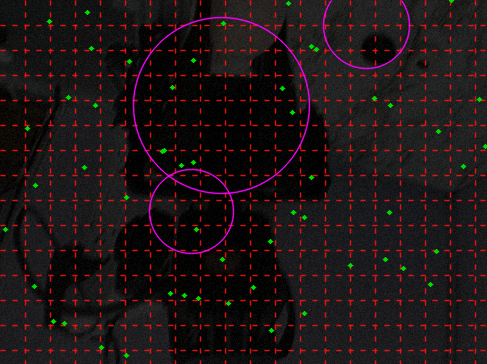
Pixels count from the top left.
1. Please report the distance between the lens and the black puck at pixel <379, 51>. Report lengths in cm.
48.4
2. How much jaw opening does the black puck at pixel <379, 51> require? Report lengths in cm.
4.9
